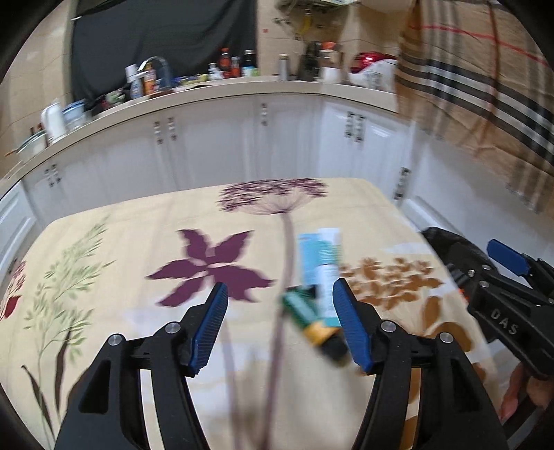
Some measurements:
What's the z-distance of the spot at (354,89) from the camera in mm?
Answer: 656
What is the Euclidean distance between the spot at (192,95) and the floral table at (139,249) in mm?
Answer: 817
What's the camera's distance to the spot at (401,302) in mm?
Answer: 174
